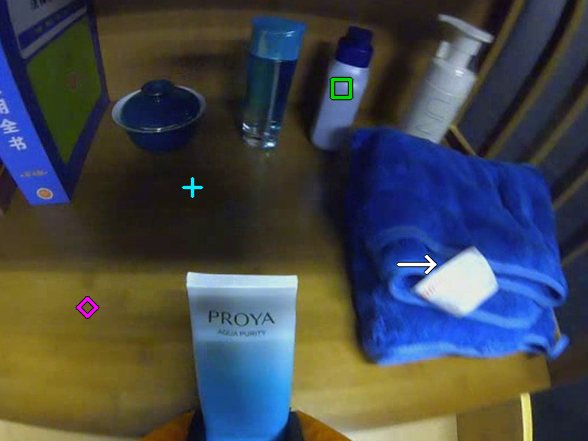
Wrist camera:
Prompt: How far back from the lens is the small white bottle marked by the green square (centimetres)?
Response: About 27.8 centimetres from the camera.

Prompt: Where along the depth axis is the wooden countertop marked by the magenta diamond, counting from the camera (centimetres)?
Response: Looks like 20.3 centimetres.

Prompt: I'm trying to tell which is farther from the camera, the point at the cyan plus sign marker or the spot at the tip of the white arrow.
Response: The farther one is the point at the cyan plus sign marker.

